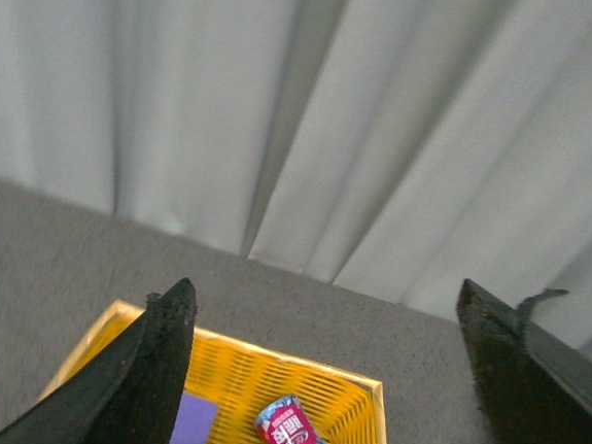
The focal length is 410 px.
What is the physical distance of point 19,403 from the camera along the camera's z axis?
36.3 cm

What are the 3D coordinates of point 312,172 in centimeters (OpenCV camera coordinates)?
(1.8, -5.5, 46.1)

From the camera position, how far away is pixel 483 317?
3.48 inches

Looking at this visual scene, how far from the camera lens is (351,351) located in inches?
20.47

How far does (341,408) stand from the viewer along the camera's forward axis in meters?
0.417

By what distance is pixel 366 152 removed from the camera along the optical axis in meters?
0.460

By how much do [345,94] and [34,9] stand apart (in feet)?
1.075

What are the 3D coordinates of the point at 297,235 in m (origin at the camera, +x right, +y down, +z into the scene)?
(0.001, 0.017, 0.534)

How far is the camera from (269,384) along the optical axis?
414 millimetres

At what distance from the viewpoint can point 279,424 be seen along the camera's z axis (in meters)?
0.368

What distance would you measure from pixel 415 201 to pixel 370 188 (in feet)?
0.177

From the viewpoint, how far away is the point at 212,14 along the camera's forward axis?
1.266 feet

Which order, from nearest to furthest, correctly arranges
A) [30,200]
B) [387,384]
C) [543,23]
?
[543,23], [387,384], [30,200]

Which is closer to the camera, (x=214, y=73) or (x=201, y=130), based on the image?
(x=214, y=73)

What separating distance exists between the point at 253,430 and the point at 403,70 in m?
0.381

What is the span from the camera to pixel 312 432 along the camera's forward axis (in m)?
0.369

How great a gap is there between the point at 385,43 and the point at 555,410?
14.39 inches

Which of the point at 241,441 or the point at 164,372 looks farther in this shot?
the point at 241,441

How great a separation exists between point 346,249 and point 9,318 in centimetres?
39.5

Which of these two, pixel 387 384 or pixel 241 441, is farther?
pixel 387 384

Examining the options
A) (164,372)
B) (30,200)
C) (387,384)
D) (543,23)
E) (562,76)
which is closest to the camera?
(164,372)

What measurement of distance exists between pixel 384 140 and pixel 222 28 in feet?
0.664

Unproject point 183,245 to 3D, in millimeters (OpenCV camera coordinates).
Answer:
(-156, 33, 566)
